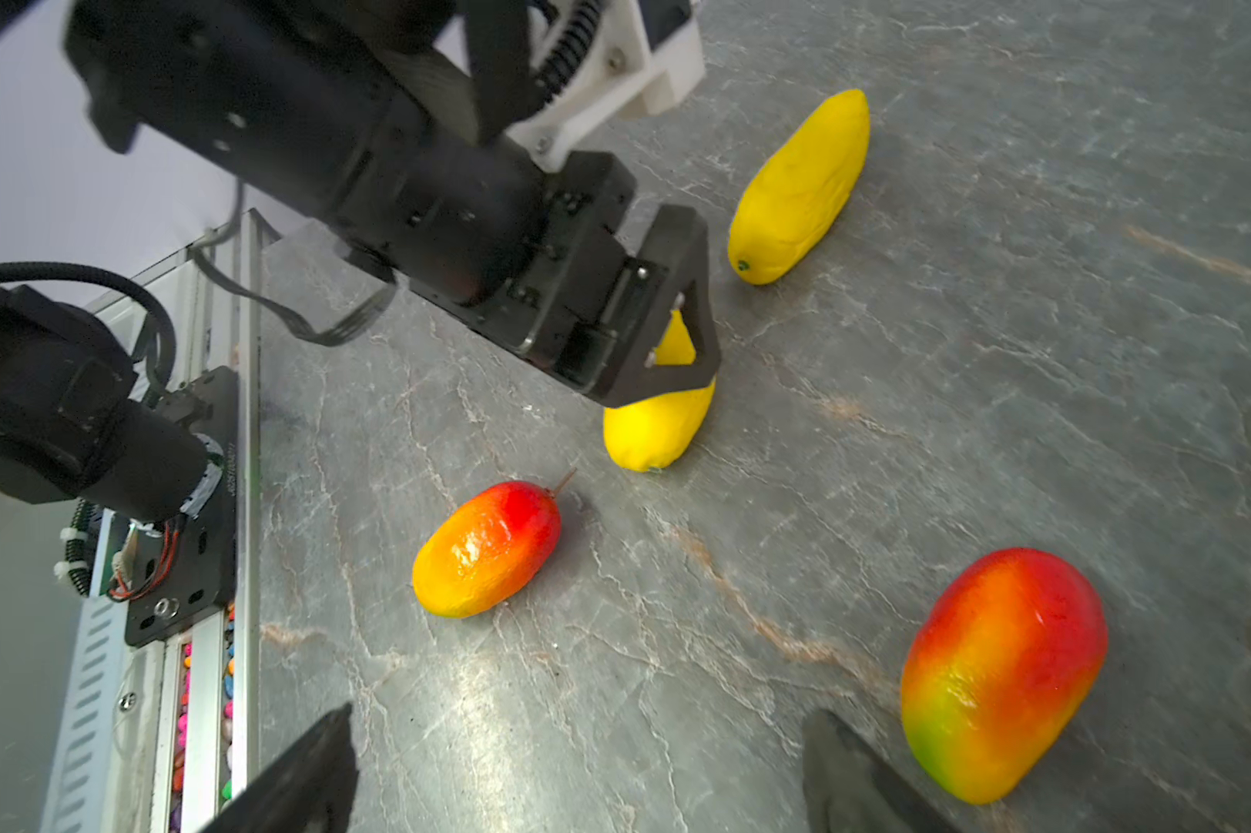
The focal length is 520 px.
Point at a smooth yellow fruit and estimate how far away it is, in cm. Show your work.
Location: (796, 197)
Edges: (737, 273), (868, 104)
Apparent span = √((868 − 737)² + (273 − 104)²) = 214 px
Actual span ≈ 12.3 cm
Depth = focal length × actual span / apparent span = 520 × 12.3 / 214 = 29.9 cm
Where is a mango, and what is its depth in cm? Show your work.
Location: (1007, 656)
Edges: (925, 769), (1071, 566)
Apparent span = √((1071 − 925)² + (769 − 566)²) = 250 px
Actual span ≈ 8.0 cm
Depth = focal length × actual span / apparent span = 520 × 8.0 / 250 = 16.6 cm
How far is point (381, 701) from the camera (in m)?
0.263
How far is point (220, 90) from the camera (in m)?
0.122
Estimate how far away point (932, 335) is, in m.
0.268
